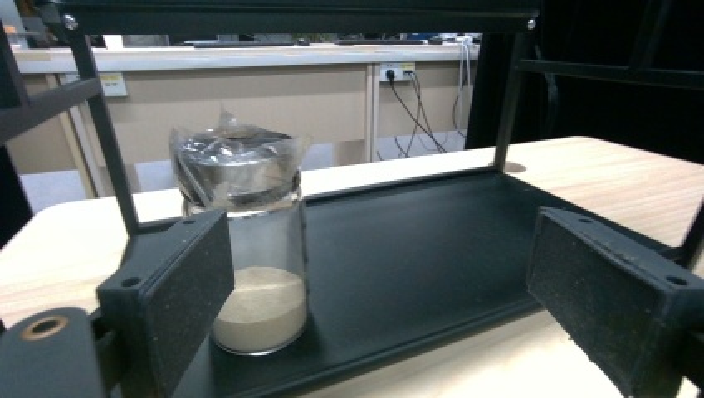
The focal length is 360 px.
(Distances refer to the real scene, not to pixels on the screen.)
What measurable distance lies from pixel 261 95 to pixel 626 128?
1325 millimetres

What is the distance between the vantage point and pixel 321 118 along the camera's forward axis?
5.350ft

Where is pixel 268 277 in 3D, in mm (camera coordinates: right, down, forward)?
(-39, 37, 170)

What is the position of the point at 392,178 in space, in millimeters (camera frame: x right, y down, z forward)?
(51, -26, 452)

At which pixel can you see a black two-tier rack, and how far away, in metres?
(415, 249), 0.283 metres

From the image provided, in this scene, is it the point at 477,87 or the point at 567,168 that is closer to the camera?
the point at 567,168

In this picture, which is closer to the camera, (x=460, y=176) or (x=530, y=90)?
(x=460, y=176)

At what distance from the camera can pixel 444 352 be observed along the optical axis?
20.5cm

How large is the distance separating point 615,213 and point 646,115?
990 millimetres

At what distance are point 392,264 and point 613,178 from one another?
0.361 meters

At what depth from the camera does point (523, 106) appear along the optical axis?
1.419m

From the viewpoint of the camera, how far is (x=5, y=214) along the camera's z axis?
103.7 cm

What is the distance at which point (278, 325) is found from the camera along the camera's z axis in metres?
0.185

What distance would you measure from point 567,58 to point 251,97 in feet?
3.991

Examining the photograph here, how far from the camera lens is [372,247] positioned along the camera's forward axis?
28.5 cm

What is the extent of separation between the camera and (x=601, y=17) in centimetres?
117.1

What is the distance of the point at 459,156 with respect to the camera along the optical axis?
1.750 feet

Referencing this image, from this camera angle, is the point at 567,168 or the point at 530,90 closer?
the point at 567,168
